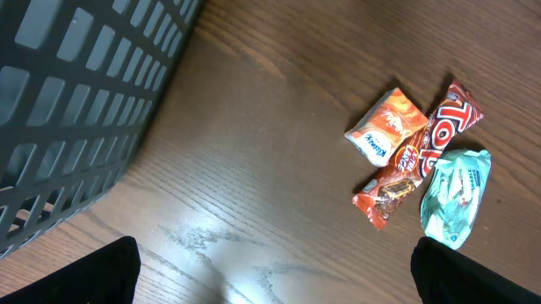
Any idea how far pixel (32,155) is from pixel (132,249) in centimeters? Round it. around 10 centimetres
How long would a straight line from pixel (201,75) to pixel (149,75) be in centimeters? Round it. around 9 centimetres
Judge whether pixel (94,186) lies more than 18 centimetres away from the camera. yes
